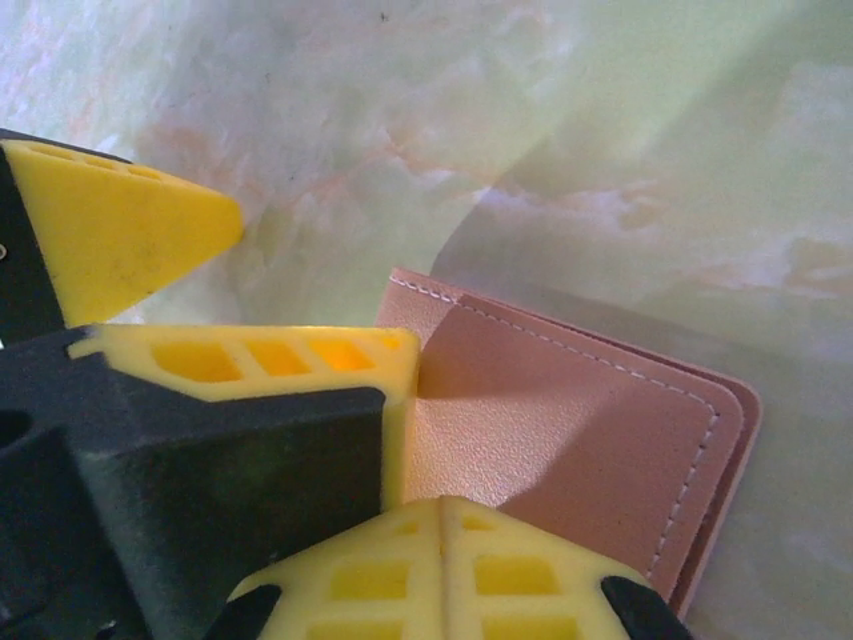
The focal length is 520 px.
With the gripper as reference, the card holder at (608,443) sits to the right.
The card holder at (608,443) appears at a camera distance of 8.9 cm.
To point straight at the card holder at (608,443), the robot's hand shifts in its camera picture up.
